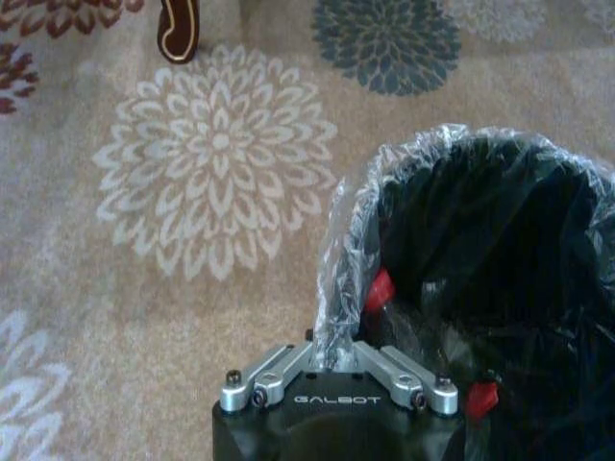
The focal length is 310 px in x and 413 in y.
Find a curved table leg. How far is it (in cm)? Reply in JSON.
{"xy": [178, 24], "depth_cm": 62.2}
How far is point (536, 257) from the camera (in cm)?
24.0
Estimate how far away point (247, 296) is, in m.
0.479
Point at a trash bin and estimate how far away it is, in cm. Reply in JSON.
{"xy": [487, 223], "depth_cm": 24.2}
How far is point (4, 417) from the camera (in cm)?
39.5
